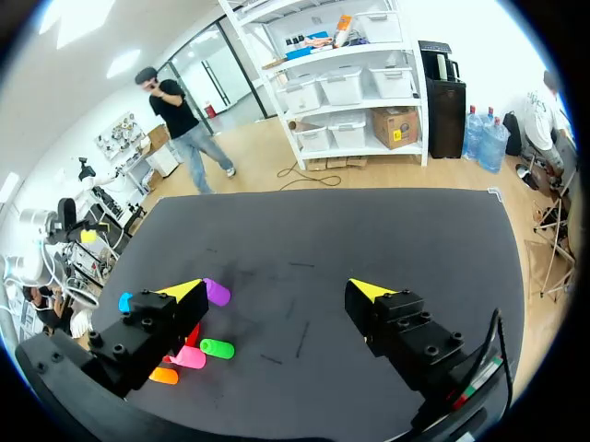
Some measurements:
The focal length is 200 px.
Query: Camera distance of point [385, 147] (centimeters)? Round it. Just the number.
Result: 132
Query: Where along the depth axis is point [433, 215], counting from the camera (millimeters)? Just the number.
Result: 269
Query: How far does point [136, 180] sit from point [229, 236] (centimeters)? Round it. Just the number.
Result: 406
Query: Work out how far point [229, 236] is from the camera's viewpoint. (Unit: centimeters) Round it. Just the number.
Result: 43
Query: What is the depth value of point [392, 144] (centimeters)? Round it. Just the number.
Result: 124
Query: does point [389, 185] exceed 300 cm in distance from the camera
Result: nope
